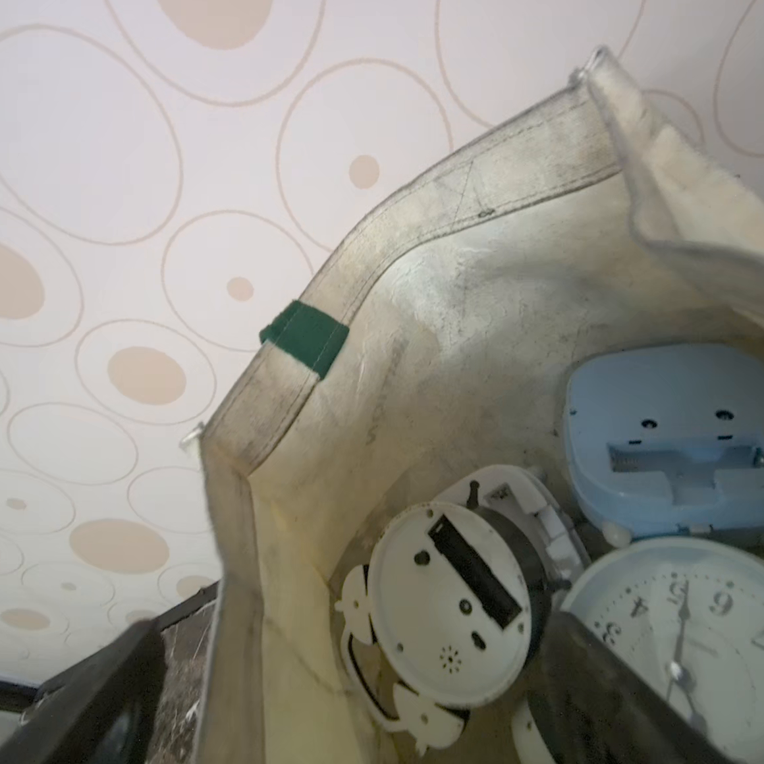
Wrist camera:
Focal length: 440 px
Q1. Based on the photo, which is farther from the gripper's fingertips: the light blue clock @ 687,438 or the pale round alarm clock @ 714,672? Return JSON.
A1. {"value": "light blue clock"}

Q2. If the robot's other arm moved the white twin-bell clock @ 448,610 into line with this gripper, toward which side of the image would it move it? Return JSON.
A2. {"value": "left"}

Q3. Starting at the light blue clock @ 687,438 in the picture, would you move down or up to reach the white twin-bell clock @ 448,610? Return JSON.
A3. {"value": "down"}

